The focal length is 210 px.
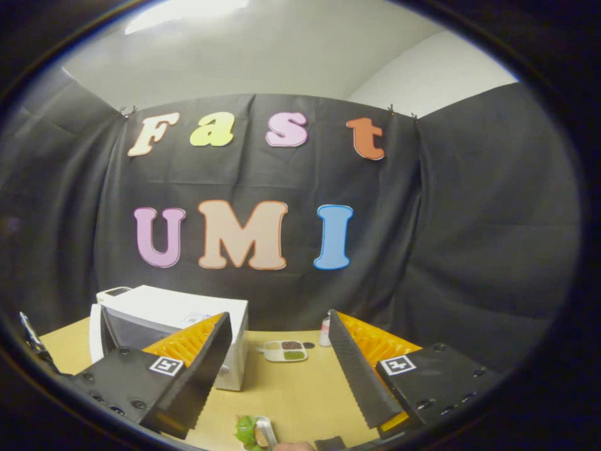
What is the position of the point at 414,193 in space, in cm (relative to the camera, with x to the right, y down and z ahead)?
(57.5, -18.0, 87.8)

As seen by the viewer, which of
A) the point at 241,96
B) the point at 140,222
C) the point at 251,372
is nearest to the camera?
the point at 251,372

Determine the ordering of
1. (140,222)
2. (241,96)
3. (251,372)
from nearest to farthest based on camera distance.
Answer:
(251,372) → (140,222) → (241,96)

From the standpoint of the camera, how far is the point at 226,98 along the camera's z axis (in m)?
0.79

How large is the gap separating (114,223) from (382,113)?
5.113ft

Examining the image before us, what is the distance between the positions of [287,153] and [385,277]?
31.18 inches

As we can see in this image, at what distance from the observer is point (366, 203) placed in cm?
86.5

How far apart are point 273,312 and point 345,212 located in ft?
1.90

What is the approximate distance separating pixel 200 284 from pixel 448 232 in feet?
3.53

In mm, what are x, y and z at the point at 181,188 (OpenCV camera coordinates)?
(-504, -183, 735)

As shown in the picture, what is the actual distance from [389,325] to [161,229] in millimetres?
1250

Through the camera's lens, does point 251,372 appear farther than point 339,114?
No

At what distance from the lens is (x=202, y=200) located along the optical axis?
0.75 metres

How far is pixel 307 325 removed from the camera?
80.2cm

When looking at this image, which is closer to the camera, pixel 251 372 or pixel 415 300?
pixel 251 372

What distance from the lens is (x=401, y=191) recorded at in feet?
2.80

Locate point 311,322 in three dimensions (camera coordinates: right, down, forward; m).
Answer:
(0.059, 0.494, 0.806)

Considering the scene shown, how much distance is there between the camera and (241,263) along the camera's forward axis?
30.02 inches

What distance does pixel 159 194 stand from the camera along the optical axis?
0.71m

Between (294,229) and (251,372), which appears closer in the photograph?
(251,372)

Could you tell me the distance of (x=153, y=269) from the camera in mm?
696

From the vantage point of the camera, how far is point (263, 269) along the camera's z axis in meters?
0.78

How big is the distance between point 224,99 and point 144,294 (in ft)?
3.49
